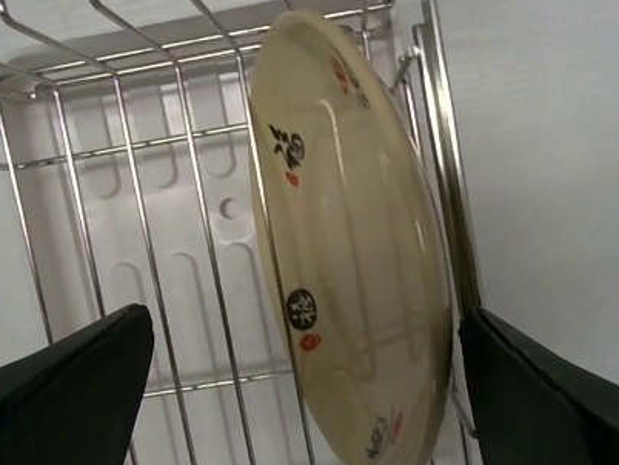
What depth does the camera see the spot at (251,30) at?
0.277 m
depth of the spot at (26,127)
0.303 m
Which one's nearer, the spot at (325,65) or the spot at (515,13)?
the spot at (325,65)
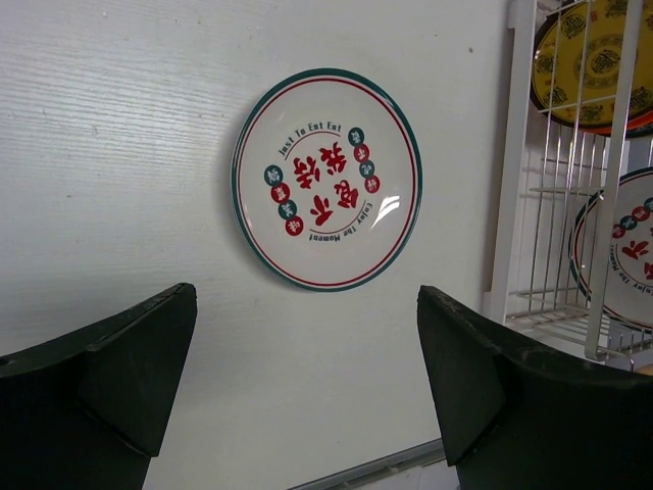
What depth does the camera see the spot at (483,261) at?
0.507 m
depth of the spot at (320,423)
0.419 m
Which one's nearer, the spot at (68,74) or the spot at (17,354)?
the spot at (17,354)
